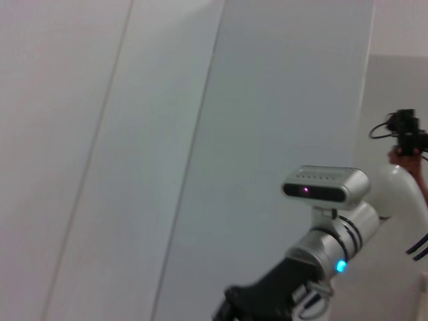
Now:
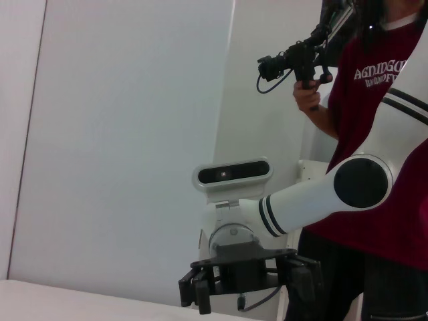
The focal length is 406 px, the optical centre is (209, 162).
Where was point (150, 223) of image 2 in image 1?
out of view
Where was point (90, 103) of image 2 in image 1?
[224, 215]
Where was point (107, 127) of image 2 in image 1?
[238, 237]
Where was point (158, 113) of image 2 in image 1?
[284, 226]
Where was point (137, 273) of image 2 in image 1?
out of view
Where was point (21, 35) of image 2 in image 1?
[175, 160]
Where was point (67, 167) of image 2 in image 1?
[202, 271]
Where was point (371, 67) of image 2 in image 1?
out of view
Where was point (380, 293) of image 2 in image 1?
out of view
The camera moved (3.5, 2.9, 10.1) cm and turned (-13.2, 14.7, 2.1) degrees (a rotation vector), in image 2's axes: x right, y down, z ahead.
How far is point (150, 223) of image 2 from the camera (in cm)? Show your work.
Match in image 1: out of view, so can't triangulate
Depth ≈ 85.6 cm
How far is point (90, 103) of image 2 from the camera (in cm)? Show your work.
Match in image 1: (224, 215)
Lens distortion: small
With the camera's turn undone = (224, 215) rotated by (13.2, -14.7, -2.1) degrees = (118, 122)
Parallax in x = 118 − 90 = 28 px
Pixels from centre = 118 − 209 = -91 px
Depth = (focal length × move right − pixels from centre × move ahead) ÷ parallax = (406 × 3.5 − (-91) × 10.1) ÷ 28 = (1421 − (-919.1)) ÷ 28 = 2340.1 ÷ 28 = 83.6 cm
